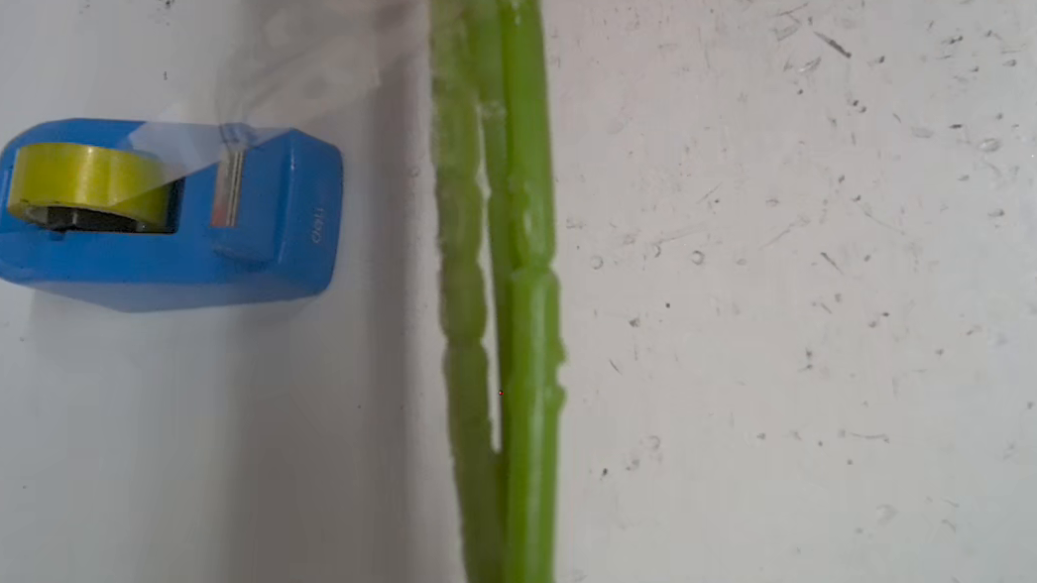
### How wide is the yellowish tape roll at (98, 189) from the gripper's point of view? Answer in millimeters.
about 27 mm

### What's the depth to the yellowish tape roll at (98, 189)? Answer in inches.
about 8.3 in

